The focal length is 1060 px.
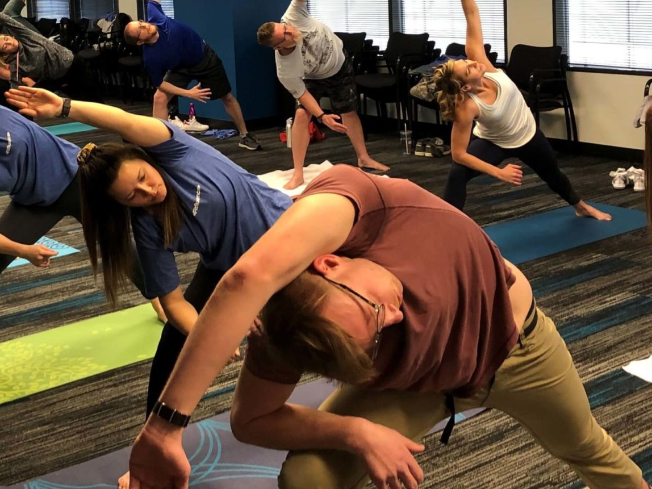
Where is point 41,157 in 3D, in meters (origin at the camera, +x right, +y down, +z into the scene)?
(-0.99, -0.31, 3.66)

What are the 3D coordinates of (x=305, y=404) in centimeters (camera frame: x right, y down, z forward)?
(-7, 52, 342)

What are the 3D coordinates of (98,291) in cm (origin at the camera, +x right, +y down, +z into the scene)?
(-106, 22, 491)

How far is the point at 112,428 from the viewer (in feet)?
11.1

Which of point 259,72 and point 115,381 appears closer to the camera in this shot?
point 115,381

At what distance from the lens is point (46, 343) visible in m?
4.21

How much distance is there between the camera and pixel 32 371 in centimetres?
390

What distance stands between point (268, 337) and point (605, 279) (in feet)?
11.3

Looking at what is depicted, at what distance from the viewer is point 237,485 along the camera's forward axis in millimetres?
2935

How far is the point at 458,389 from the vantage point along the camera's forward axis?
1.86 metres

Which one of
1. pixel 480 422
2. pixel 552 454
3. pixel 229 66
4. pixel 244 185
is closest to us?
pixel 552 454

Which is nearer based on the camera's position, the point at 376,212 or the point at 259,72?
the point at 376,212

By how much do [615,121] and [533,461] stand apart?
15.0ft

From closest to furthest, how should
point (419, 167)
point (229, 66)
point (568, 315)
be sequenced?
point (568, 315) → point (419, 167) → point (229, 66)

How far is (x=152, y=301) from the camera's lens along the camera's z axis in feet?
14.2

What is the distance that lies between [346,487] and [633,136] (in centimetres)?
583

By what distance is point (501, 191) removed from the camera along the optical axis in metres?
6.48

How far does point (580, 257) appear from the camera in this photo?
501 centimetres

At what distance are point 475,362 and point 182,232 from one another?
3.72 ft

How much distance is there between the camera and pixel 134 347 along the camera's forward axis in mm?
4113

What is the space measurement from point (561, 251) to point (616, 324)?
106 centimetres

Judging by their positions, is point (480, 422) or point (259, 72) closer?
point (480, 422)

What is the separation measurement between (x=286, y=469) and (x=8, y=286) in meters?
3.71
